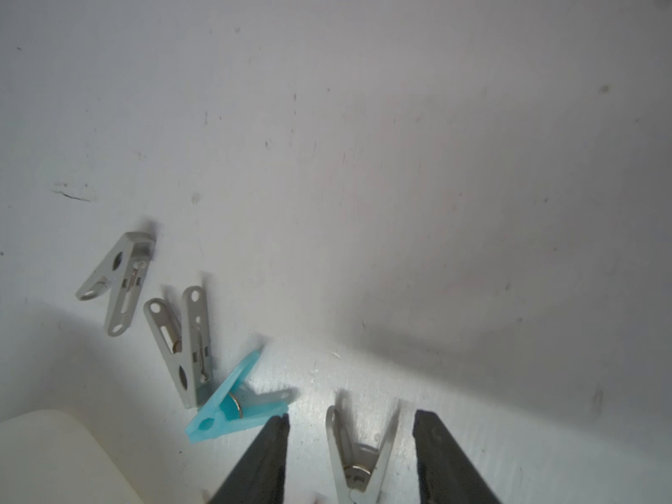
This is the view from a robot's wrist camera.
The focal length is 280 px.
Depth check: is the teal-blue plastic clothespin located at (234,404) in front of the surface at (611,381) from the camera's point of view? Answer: nope
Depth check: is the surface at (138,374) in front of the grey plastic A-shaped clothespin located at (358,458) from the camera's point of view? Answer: nope
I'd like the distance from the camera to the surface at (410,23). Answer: roughly 11.9 cm
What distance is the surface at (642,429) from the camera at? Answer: roughly 10.3 cm
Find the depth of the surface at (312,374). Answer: roughly 13.1 cm
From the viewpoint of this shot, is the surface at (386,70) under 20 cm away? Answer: yep
